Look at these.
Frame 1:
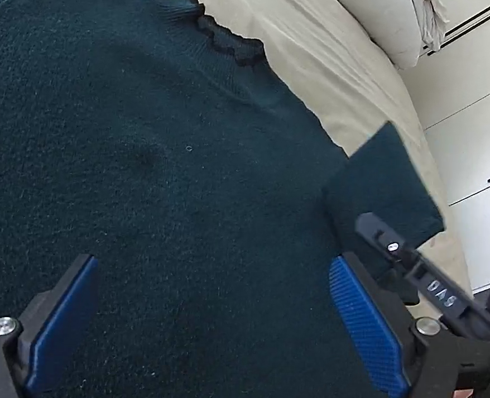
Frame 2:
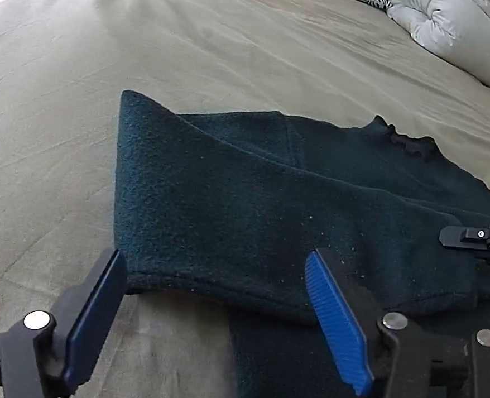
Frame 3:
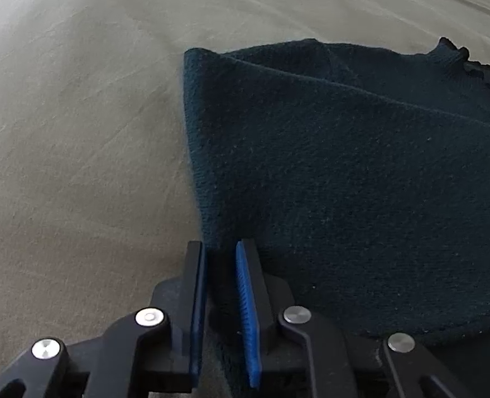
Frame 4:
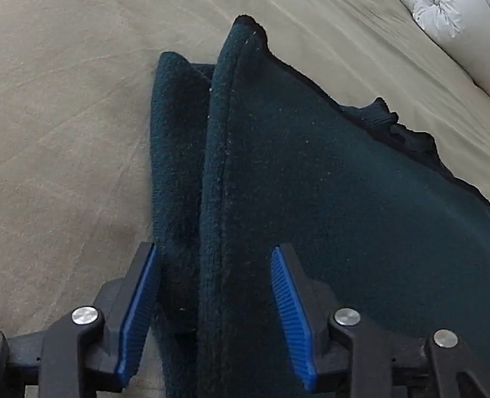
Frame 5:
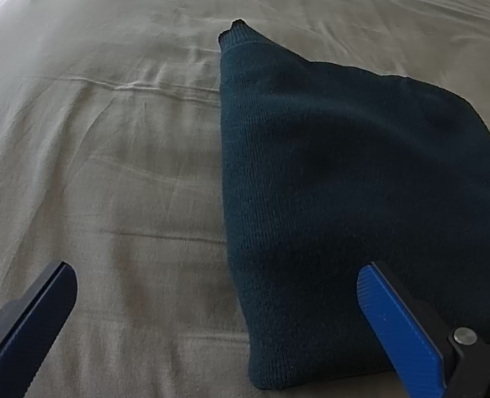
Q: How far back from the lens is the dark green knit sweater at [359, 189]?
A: approximately 6.8 inches
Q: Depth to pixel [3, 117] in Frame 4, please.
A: approximately 4.9 inches
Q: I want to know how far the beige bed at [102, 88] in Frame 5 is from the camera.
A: approximately 11.0 inches
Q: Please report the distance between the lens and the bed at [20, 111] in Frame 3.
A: approximately 5.4 inches
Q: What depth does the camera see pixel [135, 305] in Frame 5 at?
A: approximately 7.3 inches
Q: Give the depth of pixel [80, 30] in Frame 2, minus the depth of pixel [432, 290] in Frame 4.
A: 3.5 inches
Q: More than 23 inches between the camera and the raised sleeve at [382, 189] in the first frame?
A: no
